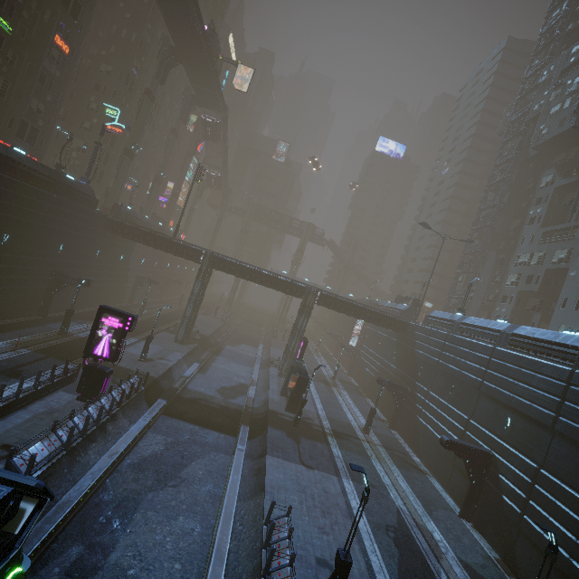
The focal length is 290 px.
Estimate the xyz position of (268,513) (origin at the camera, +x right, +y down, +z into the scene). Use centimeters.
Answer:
(-100, 1051, 1359)

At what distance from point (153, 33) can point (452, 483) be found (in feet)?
228

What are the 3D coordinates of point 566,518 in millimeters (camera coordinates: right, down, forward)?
(14030, 11604, 14648)

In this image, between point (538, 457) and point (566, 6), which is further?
point (566, 6)

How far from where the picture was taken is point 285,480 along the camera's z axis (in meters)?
17.3

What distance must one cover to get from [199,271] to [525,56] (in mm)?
90376

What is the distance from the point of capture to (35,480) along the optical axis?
6.93 metres

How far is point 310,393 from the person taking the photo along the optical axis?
112 ft

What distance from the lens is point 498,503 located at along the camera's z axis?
59.7 ft

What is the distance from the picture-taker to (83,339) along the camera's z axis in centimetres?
2725

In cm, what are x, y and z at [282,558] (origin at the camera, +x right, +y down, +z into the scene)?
(-27, 1084, 1166)

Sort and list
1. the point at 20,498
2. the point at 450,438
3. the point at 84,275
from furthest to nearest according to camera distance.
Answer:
the point at 84,275 > the point at 450,438 > the point at 20,498

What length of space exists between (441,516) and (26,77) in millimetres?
54624

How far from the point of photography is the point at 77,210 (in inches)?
1163

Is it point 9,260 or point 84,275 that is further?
point 84,275

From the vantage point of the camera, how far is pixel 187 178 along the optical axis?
79000mm

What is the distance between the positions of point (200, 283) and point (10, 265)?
16822 mm

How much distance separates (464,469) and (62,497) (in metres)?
24.8

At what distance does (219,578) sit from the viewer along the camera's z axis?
435 inches

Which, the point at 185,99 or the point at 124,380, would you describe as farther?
the point at 185,99

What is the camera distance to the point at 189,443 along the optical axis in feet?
63.7

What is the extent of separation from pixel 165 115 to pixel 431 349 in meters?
65.8

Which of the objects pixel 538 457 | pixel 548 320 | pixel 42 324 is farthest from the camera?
pixel 548 320
